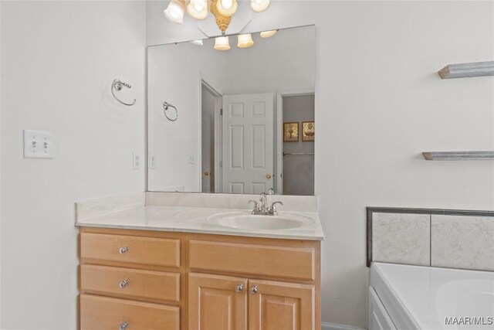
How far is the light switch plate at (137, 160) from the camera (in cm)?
180.3
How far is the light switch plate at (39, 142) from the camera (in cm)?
111.4
